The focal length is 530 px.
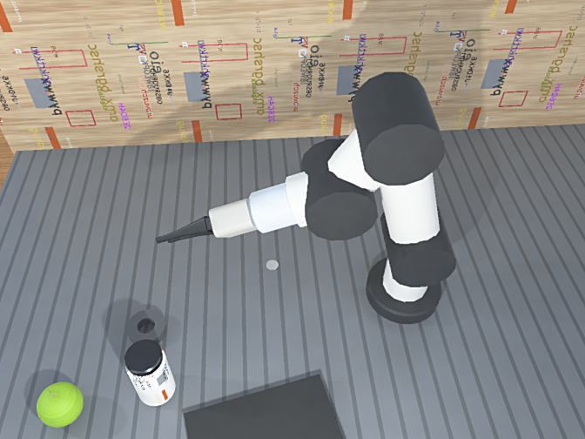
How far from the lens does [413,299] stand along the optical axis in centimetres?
97.7

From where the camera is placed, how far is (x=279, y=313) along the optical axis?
1003mm

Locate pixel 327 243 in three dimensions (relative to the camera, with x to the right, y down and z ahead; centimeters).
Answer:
(7.5, 5.1, 111.8)

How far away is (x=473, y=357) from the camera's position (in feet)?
3.10

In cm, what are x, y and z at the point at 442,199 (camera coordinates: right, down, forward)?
(34.3, -4.5, 120.6)

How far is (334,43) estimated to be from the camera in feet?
3.81

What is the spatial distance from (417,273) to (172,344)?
45.5 cm

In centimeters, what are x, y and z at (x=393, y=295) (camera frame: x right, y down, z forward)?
(18.8, 14.2, 98.5)

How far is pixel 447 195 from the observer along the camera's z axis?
3.988 feet

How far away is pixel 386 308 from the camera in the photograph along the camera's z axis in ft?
3.19

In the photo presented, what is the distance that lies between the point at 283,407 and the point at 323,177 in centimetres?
38.4

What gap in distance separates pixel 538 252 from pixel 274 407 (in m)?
0.64

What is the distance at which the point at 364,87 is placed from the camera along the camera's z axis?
73.3 cm

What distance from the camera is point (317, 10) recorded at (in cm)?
110.2

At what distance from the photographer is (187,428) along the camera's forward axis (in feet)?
2.73

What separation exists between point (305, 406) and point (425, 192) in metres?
0.40

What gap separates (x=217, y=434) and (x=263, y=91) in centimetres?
76.2

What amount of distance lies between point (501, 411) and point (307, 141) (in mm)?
759
